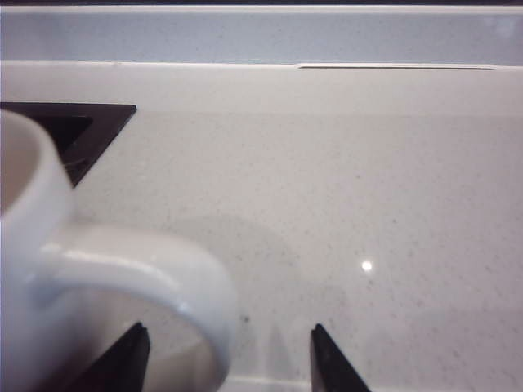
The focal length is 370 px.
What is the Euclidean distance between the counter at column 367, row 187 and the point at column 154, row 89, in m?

0.228 metres

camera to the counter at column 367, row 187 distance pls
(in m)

0.223 metres

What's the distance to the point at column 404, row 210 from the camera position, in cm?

20.6 centimetres

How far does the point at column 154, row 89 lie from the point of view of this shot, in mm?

348 millimetres

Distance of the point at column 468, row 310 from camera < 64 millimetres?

No

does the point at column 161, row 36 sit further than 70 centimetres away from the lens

No

